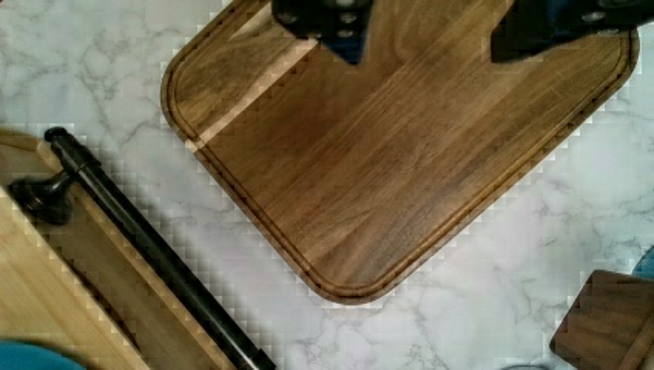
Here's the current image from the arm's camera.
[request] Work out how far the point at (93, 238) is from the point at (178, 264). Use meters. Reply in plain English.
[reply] Straight-line distance, the point at (93, 238) to the point at (178, 264): 0.101 meters.
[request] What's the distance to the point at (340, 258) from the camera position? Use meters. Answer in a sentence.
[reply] The distance between the lens and the point at (340, 258) is 0.439 meters.
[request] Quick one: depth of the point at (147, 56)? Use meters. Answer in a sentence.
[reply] From the lens, the point at (147, 56) is about 0.489 meters away.
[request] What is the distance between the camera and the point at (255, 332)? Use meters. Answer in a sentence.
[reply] The camera sees the point at (255, 332) at a depth of 0.455 meters.
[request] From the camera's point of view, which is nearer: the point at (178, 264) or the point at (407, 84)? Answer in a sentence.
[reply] Comparing the point at (178, 264) and the point at (407, 84), the smaller distance from the camera belongs to the point at (178, 264).
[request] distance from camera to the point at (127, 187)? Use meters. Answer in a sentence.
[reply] The point at (127, 187) lies at roughly 0.479 meters from the camera.
